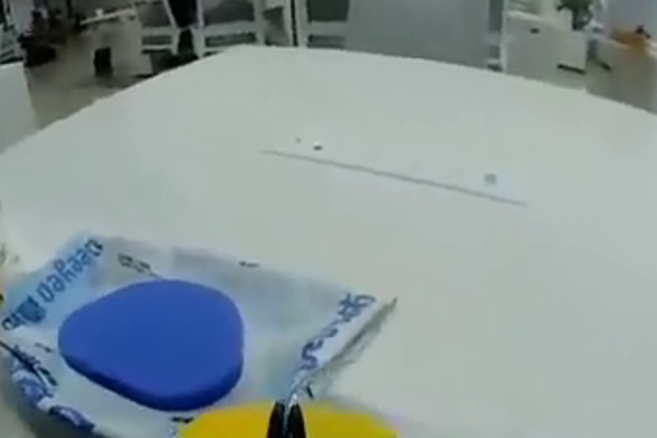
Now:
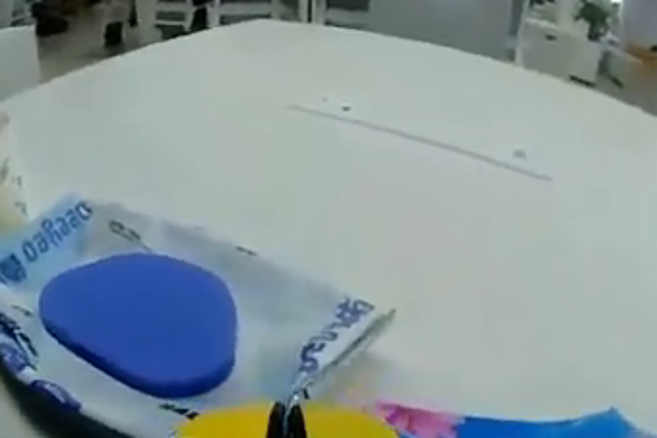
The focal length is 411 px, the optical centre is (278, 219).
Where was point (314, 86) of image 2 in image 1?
[291, 122]
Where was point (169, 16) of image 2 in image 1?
[156, 40]
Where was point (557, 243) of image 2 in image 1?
[522, 273]
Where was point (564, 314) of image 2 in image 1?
[523, 349]
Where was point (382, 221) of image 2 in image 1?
[348, 269]
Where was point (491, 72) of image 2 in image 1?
[473, 83]
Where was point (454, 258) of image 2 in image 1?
[416, 301]
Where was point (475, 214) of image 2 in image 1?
[440, 251]
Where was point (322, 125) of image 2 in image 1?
[296, 167]
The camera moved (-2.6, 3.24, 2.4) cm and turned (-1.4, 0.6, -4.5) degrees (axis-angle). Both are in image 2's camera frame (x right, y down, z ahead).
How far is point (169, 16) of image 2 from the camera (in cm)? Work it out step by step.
In image 1: (156, 40)
Lens distortion: too large to triangulate
Depth by eye ≈ 312.3 cm
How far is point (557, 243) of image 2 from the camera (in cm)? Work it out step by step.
In image 1: (522, 273)
Lens distortion: too large to triangulate
Depth by eye ≈ 25.9 cm
